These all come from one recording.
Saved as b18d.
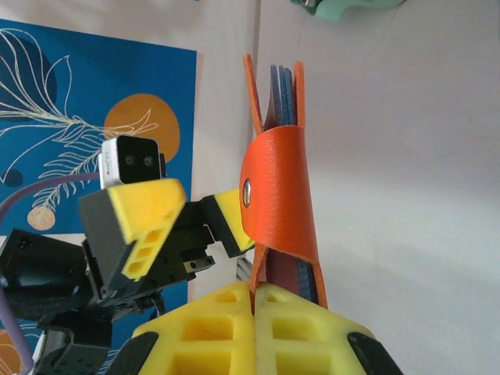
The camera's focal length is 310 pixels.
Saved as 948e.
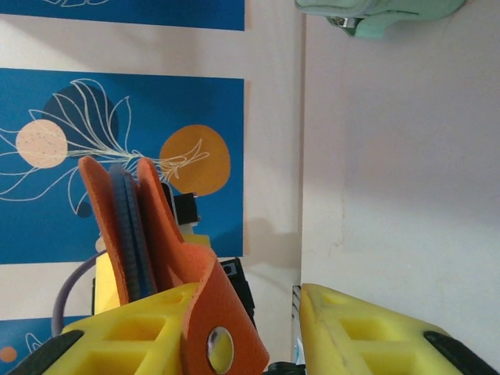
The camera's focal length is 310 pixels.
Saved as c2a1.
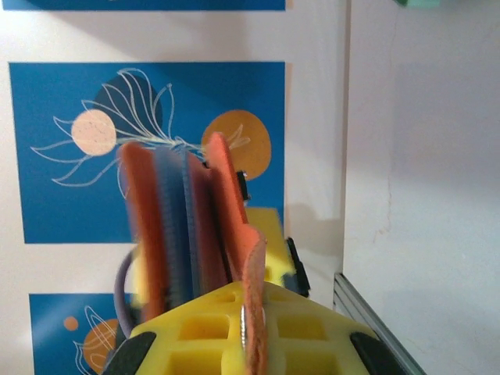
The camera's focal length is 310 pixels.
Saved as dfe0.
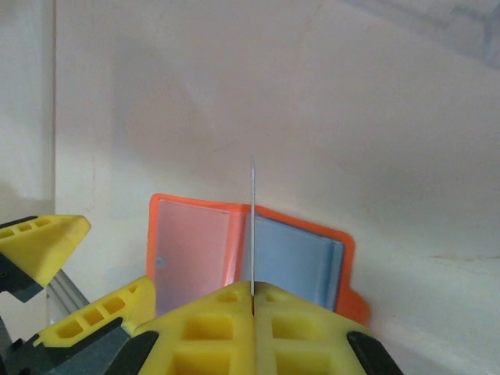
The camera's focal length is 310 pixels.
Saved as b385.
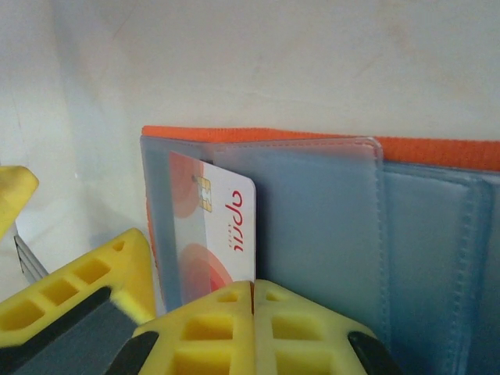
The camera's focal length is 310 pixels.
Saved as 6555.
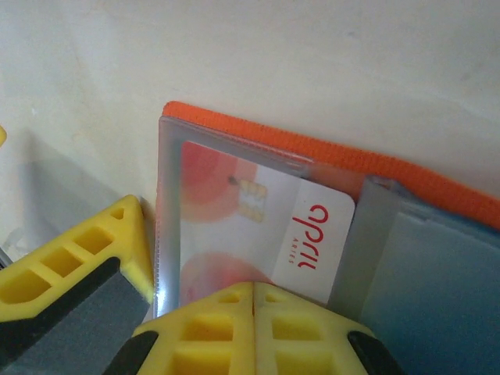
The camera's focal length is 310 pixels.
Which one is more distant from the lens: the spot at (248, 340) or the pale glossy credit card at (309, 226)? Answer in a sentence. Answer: Of the spot at (248, 340) and the pale glossy credit card at (309, 226), the camera is farther from the pale glossy credit card at (309, 226).
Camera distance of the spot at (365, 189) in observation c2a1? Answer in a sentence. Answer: The distance from the camera to the spot at (365, 189) in observation c2a1 is 558 millimeters.
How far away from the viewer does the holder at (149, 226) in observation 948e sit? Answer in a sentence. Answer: In camera coordinates, the holder at (149, 226) in observation 948e has a depth of 94 millimeters.
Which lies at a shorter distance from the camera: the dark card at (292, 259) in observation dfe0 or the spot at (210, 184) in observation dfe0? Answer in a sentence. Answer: Between the dark card at (292, 259) in observation dfe0 and the spot at (210, 184) in observation dfe0, the one closer to the camera is the dark card at (292, 259) in observation dfe0.
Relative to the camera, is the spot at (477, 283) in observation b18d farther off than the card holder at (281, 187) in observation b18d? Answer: yes
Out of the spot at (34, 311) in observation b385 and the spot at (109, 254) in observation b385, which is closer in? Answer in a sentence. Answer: Comparing the spot at (34, 311) in observation b385 and the spot at (109, 254) in observation b385, the smaller distance from the camera belongs to the spot at (34, 311) in observation b385.
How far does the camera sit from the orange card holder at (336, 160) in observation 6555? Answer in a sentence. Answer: The orange card holder at (336, 160) in observation 6555 has a depth from the camera of 74 millimeters.
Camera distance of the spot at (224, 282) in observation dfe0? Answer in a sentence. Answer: The spot at (224, 282) in observation dfe0 is at a depth of 232 millimeters.
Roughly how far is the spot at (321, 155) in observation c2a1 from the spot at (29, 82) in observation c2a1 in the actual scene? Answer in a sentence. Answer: The spot at (29, 82) in observation c2a1 lies at a distance from the spot at (321, 155) in observation c2a1 of about 673 millimeters.
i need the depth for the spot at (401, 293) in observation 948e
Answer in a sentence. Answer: The spot at (401, 293) in observation 948e sits 345 millimeters from the camera.
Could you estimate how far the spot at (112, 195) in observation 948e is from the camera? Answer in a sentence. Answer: The picture puts the spot at (112, 195) in observation 948e at a depth of 90 millimeters.
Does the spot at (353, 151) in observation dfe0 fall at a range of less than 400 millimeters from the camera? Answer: yes
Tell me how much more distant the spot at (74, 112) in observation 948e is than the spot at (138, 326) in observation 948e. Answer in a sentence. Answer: The depth of the spot at (74, 112) in observation 948e exceeds that of the spot at (138, 326) in observation 948e by 575 millimeters.
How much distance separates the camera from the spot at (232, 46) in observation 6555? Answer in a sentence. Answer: The scene depth at the spot at (232, 46) in observation 6555 is 83 millimeters.
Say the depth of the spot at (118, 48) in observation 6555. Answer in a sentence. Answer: In camera coordinates, the spot at (118, 48) in observation 6555 has a depth of 112 millimeters.
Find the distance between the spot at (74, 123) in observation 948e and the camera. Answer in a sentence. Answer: The distance from the camera to the spot at (74, 123) in observation 948e is 650 millimeters.
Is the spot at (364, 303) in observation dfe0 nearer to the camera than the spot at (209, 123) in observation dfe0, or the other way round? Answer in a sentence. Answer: Between the spot at (364, 303) in observation dfe0 and the spot at (209, 123) in observation dfe0, the nearer to the camera turns out to be the spot at (364, 303) in observation dfe0.
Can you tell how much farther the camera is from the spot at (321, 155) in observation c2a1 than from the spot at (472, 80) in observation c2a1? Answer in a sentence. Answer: Measured from the camera, the spot at (321, 155) in observation c2a1 sits behind the spot at (472, 80) in observation c2a1 by 416 millimeters.
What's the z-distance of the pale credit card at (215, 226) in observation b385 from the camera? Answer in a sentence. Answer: The depth of the pale credit card at (215, 226) in observation b385 is 108 millimeters.
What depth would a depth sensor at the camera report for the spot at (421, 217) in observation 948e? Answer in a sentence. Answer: The scene depth at the spot at (421, 217) in observation 948e is 313 millimeters.
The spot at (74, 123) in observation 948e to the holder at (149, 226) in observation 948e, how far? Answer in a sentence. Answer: The estimated distance from the holder at (149, 226) in observation 948e to the spot at (74, 123) in observation 948e is 668 millimeters.
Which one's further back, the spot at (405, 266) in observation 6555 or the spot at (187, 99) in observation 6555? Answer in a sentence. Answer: Of the spot at (405, 266) in observation 6555 and the spot at (187, 99) in observation 6555, the more distant from the viewpoint is the spot at (187, 99) in observation 6555.
